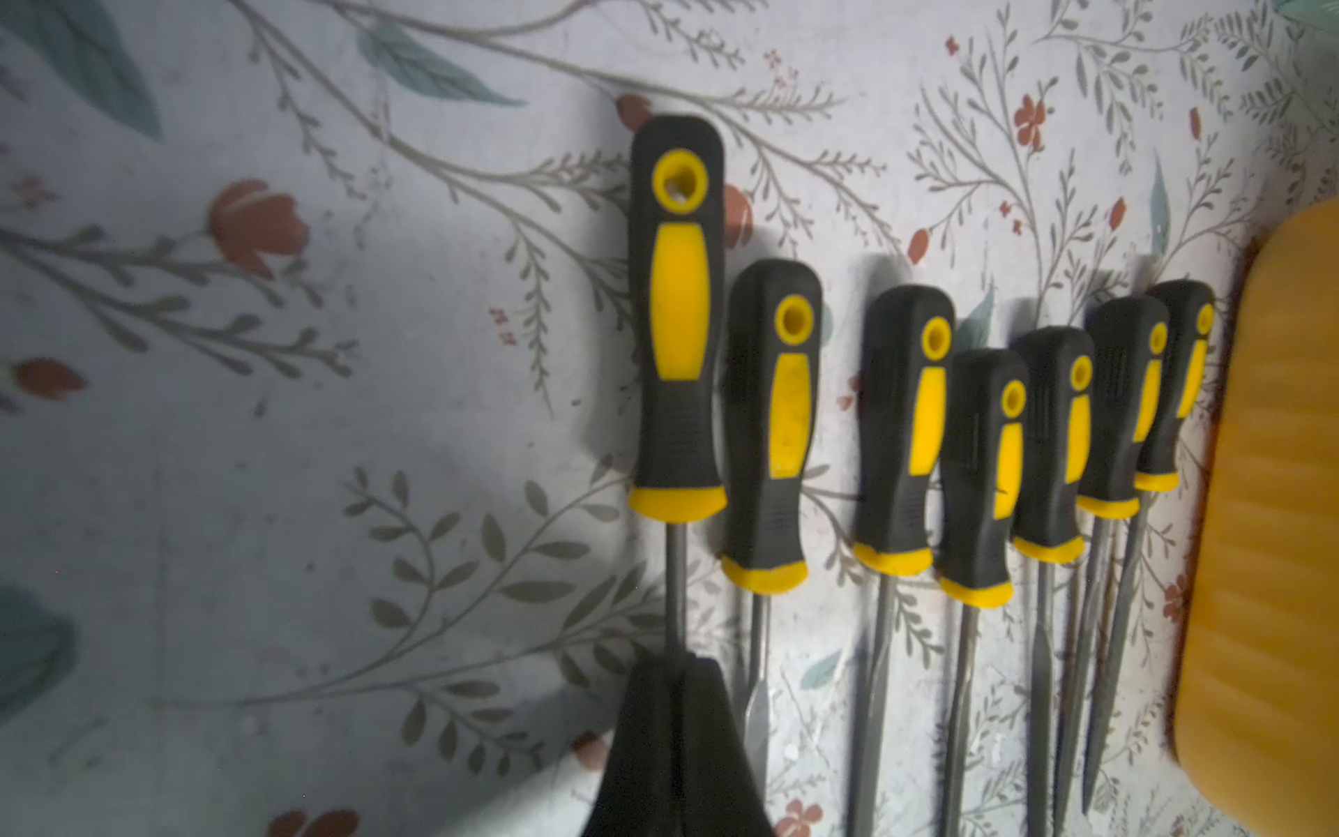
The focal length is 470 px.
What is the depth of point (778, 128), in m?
0.10
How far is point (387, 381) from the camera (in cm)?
7.3
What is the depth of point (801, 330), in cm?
8.7
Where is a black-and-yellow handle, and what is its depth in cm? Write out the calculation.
Position in the image: (909, 321)
Edges: (887, 574), (912, 285)
Size in the image = √((912 - 887)² + (574 - 285)²) = 290 px
Actual size ≈ 6.0 cm
Distance from the camera = focal length × actual size / size in the image = 470 × 6.0 / 290 = 9.7 cm
